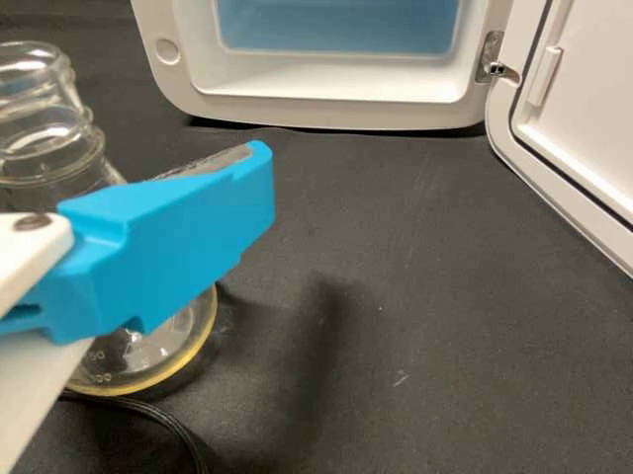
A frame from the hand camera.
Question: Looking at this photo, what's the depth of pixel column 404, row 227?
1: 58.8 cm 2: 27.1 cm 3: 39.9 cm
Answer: 2

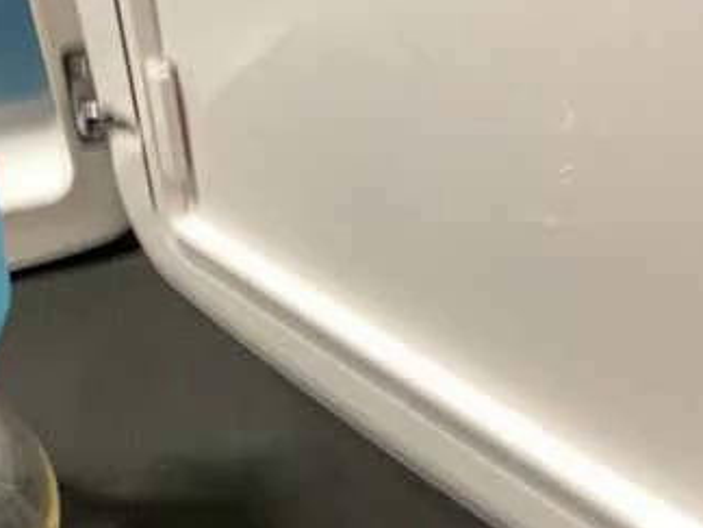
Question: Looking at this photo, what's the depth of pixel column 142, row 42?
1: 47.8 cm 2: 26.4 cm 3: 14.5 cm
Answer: 2

